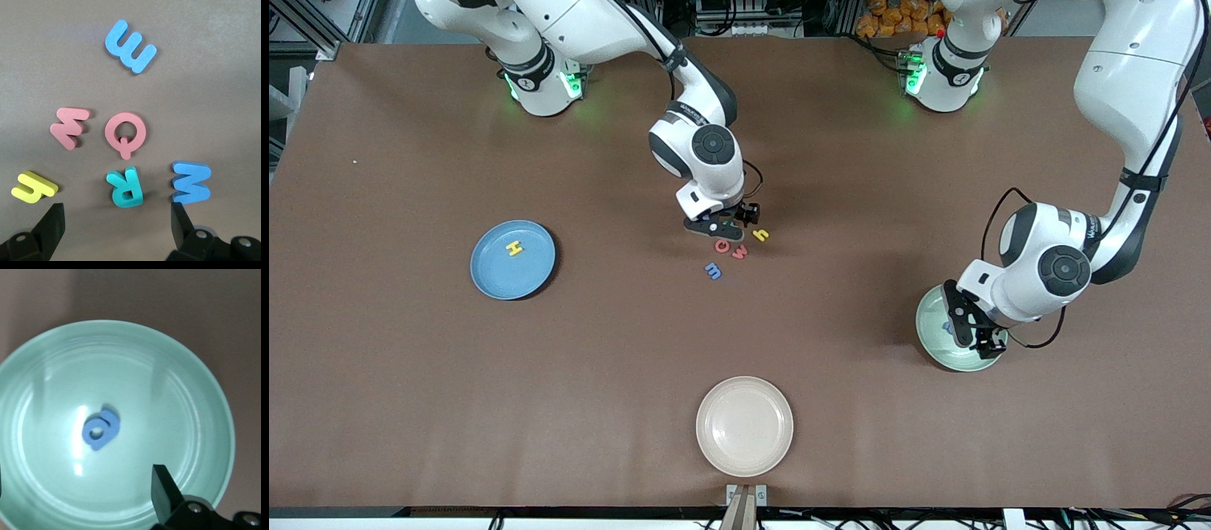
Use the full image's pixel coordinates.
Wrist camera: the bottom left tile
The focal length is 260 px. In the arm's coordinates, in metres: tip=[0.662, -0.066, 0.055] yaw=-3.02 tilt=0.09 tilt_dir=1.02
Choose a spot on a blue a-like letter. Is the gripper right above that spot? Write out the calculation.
Blue a-like letter: at (101, 430)
Spot straight below the gripper: (84, 443)
Gap right in the image ≈ 0.014 m
Gap up in the image ≈ 0.011 m
Image right, in the arm's axes = (cos(yaw), sin(yaw)) = (cos(-3.02), sin(-3.02)) = (-0.993, -0.121)
Image up, in the arm's axes = (-sin(yaw), cos(yaw)) = (0.121, -0.993)
Move = gap right × image right + gap up × image up = 0.014 × (-0.993, -0.121) + 0.011 × (0.121, -0.993) = (-0.013, -0.013) m
Goal = tip + move = (0.662, -0.066) + (-0.013, -0.013) = (0.649, -0.079) m
Length of the move = √((-0.013)² + (-0.013)²) = 0.018 m
Lined up (within 0.02 m)? 0.018 < 0.02, so yes
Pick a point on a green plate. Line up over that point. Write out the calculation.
Green plate: at (45, 385)
Spot straight below the gripper: (84, 443)
Gap right in the image ≈ -0.030 m
Gap up in the image ≈ 0.051 m
Image right, in the arm's axes = (cos(yaw), sin(yaw)) = (cos(-3.02), sin(-3.02)) = (-0.993, -0.121)
Image up, in the arm's axes = (-sin(yaw), cos(yaw)) = (0.121, -0.993)
Move = gap right × image right + gap up × image up = -0.030 × (-0.993, -0.121) + 0.051 × (0.121, -0.993) = (0.036, -0.047) m
Goal = tip + move = (0.662, -0.066) + (0.036, -0.047) = (0.698, -0.113) m
Length of the move = √(0.036² + (-0.047)²) = 0.059 m
Lined up already (within 0.02 m)? 0.059 ≥ 0.02, so no
